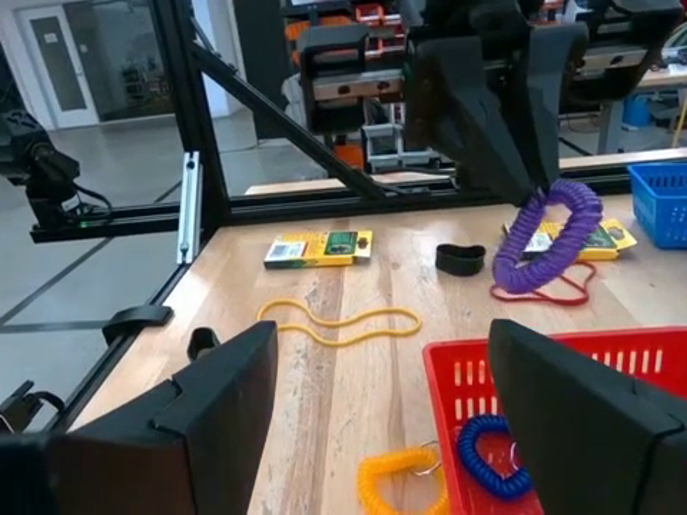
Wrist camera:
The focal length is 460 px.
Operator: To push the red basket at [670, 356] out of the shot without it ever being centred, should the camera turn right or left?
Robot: Left
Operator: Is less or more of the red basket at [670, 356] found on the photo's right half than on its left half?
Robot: More
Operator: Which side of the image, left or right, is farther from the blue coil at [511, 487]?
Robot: Left
